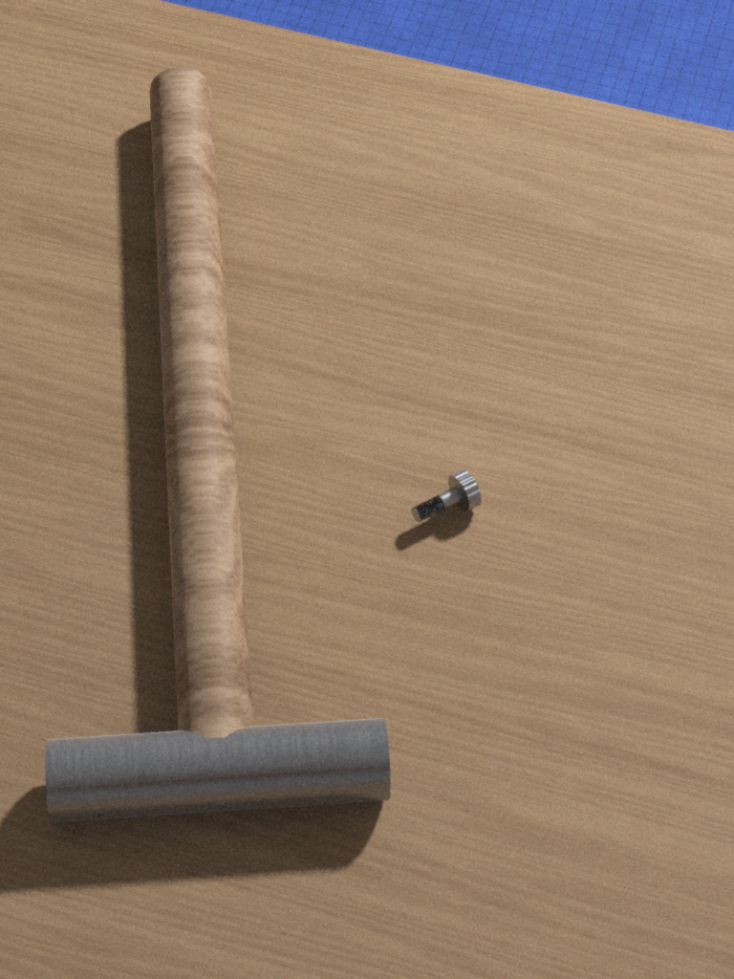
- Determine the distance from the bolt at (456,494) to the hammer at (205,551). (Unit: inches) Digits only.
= 3.8
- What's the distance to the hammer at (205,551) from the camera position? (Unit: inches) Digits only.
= 29.8
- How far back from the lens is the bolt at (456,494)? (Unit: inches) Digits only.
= 31.2
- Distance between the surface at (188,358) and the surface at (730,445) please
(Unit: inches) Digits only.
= 8.0
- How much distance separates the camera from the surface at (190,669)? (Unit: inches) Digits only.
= 28.8
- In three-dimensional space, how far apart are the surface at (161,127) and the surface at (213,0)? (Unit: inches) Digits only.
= 57.5
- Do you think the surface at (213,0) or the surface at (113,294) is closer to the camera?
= surface at (113,294)
